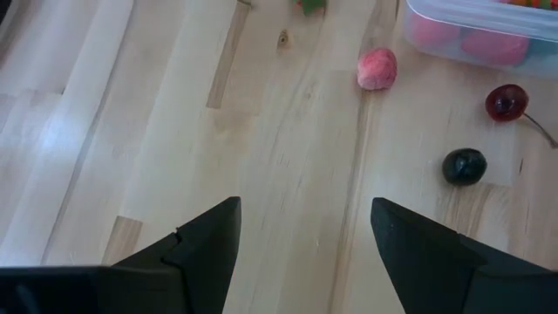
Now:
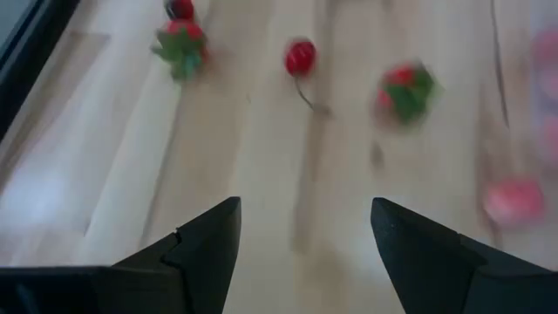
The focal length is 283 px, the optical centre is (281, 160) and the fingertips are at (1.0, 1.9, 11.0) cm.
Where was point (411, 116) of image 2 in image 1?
[309, 7]
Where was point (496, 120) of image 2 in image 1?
[387, 16]
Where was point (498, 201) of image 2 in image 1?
[361, 66]
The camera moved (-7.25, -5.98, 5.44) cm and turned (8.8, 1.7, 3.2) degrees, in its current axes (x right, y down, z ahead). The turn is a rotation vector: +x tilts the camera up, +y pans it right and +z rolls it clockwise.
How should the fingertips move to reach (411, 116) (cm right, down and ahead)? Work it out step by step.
Same point in image 1: (309, 7)
Lens distortion: small
Corrected for the turn = (309, 7) rotated by (-8.8, -1.7, -3.2) degrees = (292, 58)
Disparity in x = 292 − 411 = -119 px
Pixels from centre = 292 − 281 = 11 px
Depth = (focal length × move right − pixels from centre × move ahead) ÷ disparity = (283 × (-7.25) − 11 × 5.44) ÷ (-119) = (-2051.75 − 59.84) ÷ (-119) = -2111.59 ÷ (-119) = 17.7 cm
Right of the camera = (x − centre x) × depth ÷ focal length = (411 − 281) × 17.7 ÷ 283 = 8.1 cm
Down from the camera = (y − centre y) × depth ÷ focal length = (116 − 160) × 17.7 ÷ 283 = -2.8 cm
From the fingertips = (right, down, depth) − fingertips = (8.1, -2.8, 17.7) − (1.0, 1.9, 11.0) = (7.1, -4.7, 6.7) cm
If I closed now, would that point be between the fingertips? no
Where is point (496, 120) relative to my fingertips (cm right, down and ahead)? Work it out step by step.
Same point in image 1: (387, 16)
Lens distortion: small
Corrected for the turn = (387, 16) rotated by (-8.8, -1.7, -3.2) degrees = (365, 63)
Disparity in x = 365 − 496 = -131 px
Pixels from centre = 365 − 281 = 84 px
Depth = (focal length × move right − pixels from centre × move ahead) ÷ disparity = (283 × (-7.25) − 84 × 5.44) ÷ (-131) = (-2051.75 − 456.96) ÷ (-131) = -2508.71 ÷ (-131) = 19.2 cm
Right of the camera ≈ 14.8 cm
Down from the camera ≈ -2.7 cm
From the fingertips = (right, down, depth) − fingertips = (14.8, -2.7, 19.2) − (1.0, 1.9, 11.0) = (13.8, -4.6, 8.2) cm
If I closed now, would that point be between the fingertips? no
